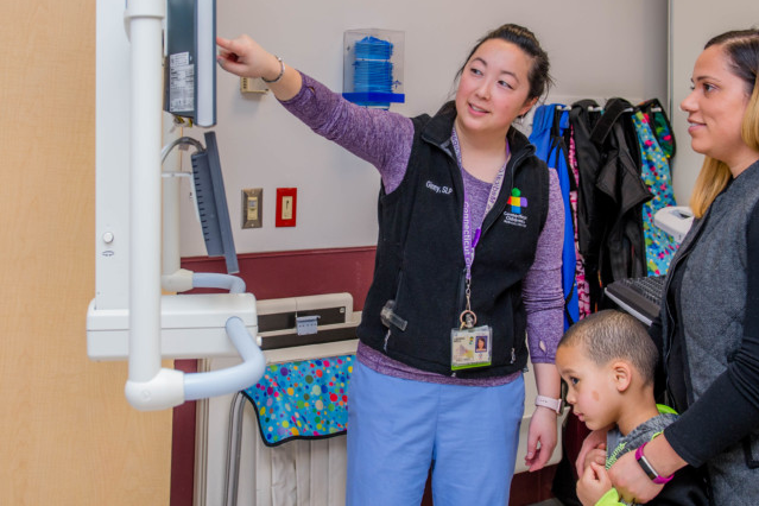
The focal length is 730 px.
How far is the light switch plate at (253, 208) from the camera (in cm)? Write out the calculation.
Endpoints: (252, 188), (251, 229)
Real span ≈ 13.2 cm
Span in the image = √((252 − 251)² + (229 − 188)²) = 41 px
Distance from the camera = focal length × real span ÷ span in the image = 730 × 13.2 ÷ 41 = 235.0 cm
